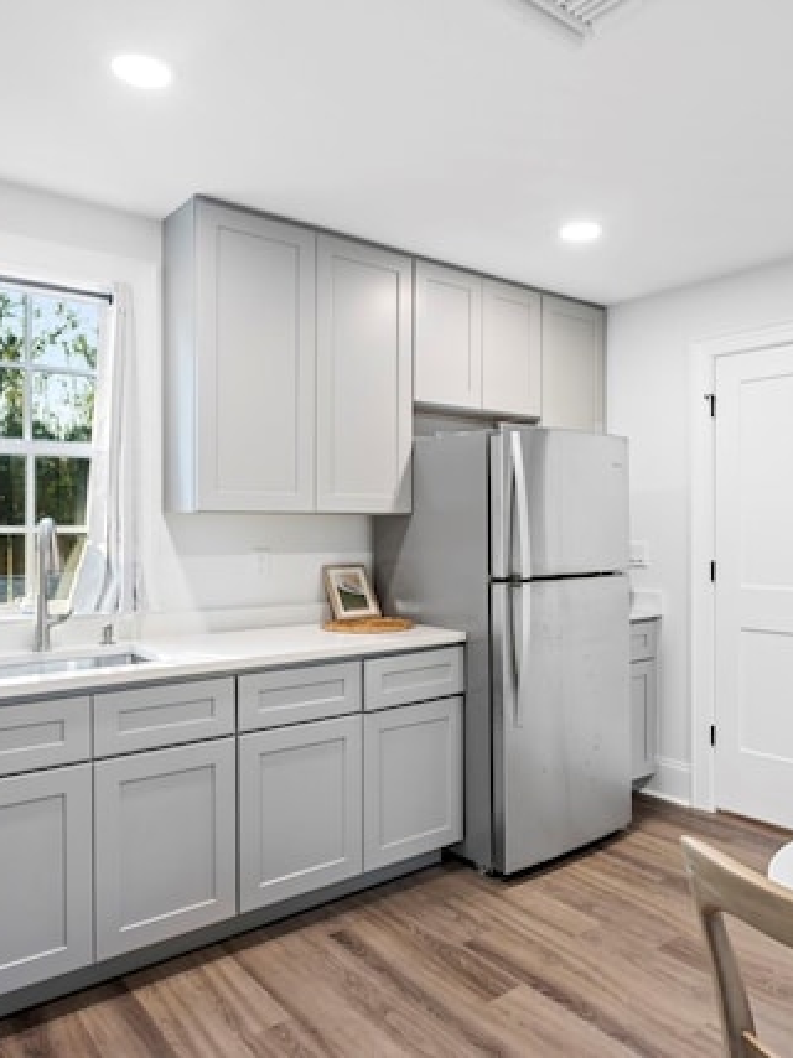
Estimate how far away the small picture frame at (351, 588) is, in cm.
355.7
